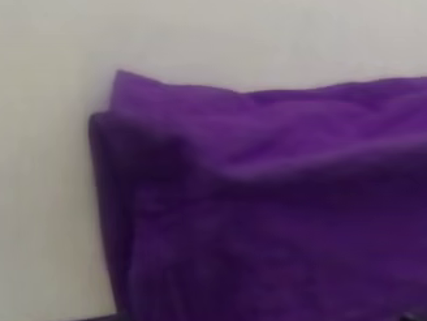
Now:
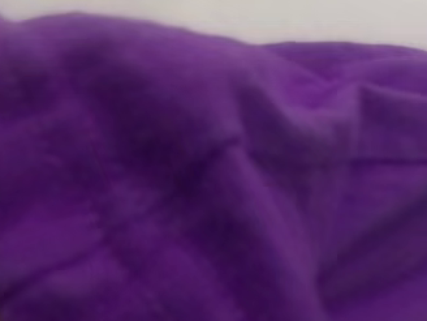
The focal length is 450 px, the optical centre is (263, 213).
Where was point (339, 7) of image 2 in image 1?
[394, 45]
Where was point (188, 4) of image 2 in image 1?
[274, 55]
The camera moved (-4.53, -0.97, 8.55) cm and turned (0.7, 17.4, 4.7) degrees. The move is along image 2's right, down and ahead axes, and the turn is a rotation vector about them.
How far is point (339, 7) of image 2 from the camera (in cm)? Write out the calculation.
Match in image 1: (394, 45)
Lens distortion: too large to triangulate
Depth ≈ 19.9 cm
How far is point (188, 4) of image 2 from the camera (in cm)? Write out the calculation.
Match in image 1: (274, 55)
Lens distortion: too large to triangulate
Depth ≈ 13.8 cm
